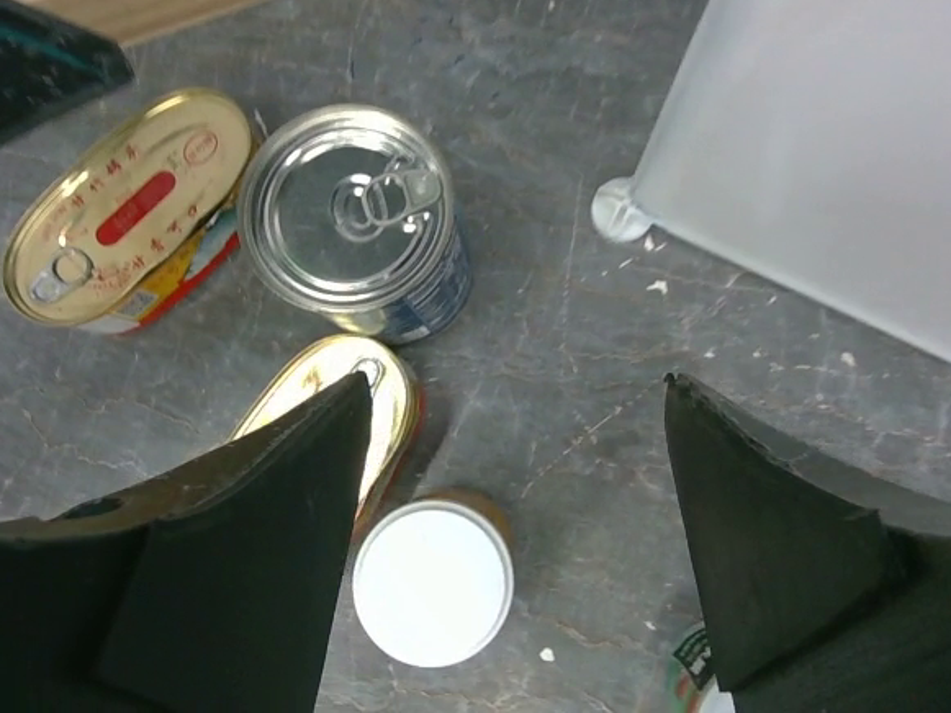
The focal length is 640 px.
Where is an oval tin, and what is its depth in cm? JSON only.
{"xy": [128, 231], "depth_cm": 32.2}
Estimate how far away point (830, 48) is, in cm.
17.6
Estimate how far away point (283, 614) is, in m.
0.10
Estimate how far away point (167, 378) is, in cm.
34.9
